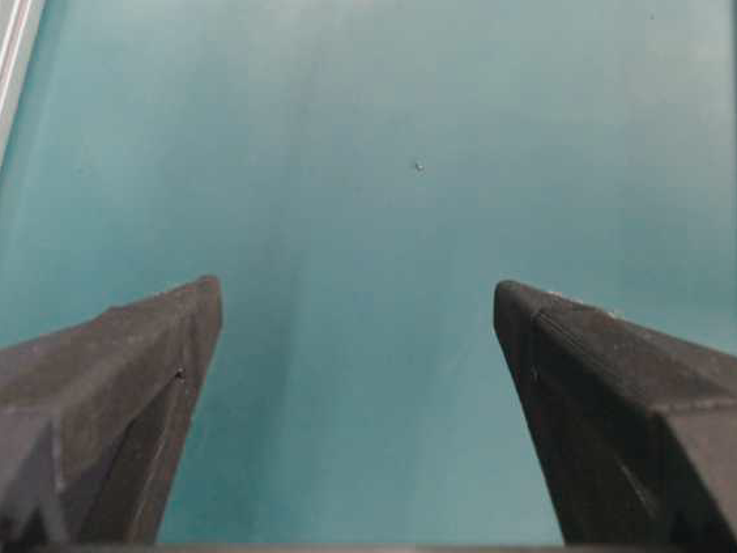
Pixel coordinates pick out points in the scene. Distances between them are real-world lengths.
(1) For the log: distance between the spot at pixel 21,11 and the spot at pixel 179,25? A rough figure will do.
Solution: around 2 in
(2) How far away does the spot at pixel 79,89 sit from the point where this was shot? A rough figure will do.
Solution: around 10 in
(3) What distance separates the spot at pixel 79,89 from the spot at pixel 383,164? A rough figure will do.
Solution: around 4 in
